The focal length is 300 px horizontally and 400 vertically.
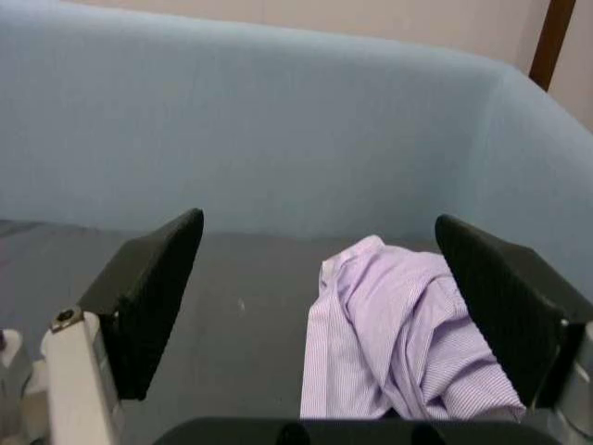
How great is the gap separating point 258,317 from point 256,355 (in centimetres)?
5.8

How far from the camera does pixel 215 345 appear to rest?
1.322 feet

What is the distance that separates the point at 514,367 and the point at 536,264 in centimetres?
2.4

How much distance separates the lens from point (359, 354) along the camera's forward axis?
14.68 inches

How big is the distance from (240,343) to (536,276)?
369 millimetres

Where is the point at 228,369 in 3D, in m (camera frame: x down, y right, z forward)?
(0.137, -0.082, 0.376)

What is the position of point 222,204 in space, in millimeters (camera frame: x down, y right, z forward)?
(-32, -152, 647)

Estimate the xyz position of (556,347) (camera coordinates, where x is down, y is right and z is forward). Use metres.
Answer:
(0.023, 0.065, 0.074)

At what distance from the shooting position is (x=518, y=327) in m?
0.085

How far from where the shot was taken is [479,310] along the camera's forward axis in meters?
0.101

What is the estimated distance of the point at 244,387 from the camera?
14.13 inches

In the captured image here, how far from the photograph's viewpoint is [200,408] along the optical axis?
33.8cm

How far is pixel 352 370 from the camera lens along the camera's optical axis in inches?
14.26

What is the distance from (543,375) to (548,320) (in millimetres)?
12

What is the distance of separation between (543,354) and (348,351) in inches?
12.29

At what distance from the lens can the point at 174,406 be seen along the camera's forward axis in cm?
33.8

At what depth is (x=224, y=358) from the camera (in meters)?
0.388

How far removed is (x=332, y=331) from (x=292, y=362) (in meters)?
0.060
